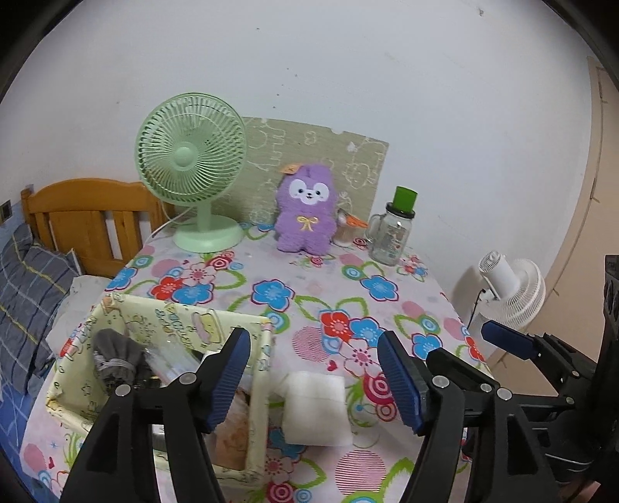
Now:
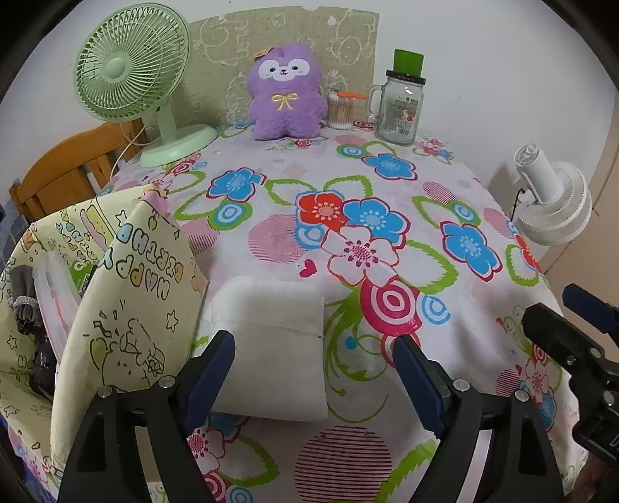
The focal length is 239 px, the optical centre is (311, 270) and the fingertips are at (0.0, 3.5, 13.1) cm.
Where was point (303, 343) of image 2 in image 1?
[338, 407]
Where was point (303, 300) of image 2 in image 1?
[335, 385]
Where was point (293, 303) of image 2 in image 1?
[331, 386]
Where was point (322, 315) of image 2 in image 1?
[344, 393]
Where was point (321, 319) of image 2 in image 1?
[344, 394]
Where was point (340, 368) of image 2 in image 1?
[354, 421]
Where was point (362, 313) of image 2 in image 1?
[364, 392]
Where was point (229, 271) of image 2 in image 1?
[282, 364]
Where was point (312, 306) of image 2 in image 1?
[340, 388]
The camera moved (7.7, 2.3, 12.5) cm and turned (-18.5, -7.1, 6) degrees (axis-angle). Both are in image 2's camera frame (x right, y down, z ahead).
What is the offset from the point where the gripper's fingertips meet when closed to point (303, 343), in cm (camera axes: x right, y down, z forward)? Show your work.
Match in image 1: (338, 407)
Lens distortion: too large to triangulate
Depth by eye ≈ 13.5 cm
Right of the camera ≈ -0.5 cm
Down from the camera ≈ 4.3 cm
From the fingertips = (right, down, depth) − fingertips = (-0.5, 4.3, 13.5) − (0.0, 3.5, 13.1) = (-0.5, 0.8, 0.4) cm
Between the fingers? yes
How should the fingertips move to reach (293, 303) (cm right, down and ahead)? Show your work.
Match in image 1: (331, 386)
Lens distortion: small
With the camera's turn undone = (331, 386) rotated by (18.5, 7.1, -6) degrees = (366, 298)
Parallax in x = 366 − 293 = 73 px
Pixels from centre = 366 − 311 = 55 px
Depth = (focal length × move right − pixels from centre × move ahead) / parallax = (239 × 7.7 − 55 × 12.5) / 73 = (1840.3 − 687.5) / 73 = 1152.8 / 73 = 15.8 cm
Right of the camera = (x − centre x) × depth / focal length = (293 − 311) × 15.8 / 239 = -1.2 cm
Down from the camera = (y − centre y) × depth / focal length = (303 − 270) × 15.8 / 239 = 2.2 cm
From the fingertips = (right, down, depth) − fingertips = (-1.2, 2.2, 15.8) − (0.0, 3.5, 13.1) = (-1.2, -1.3, 2.7) cm
Between the fingers? no
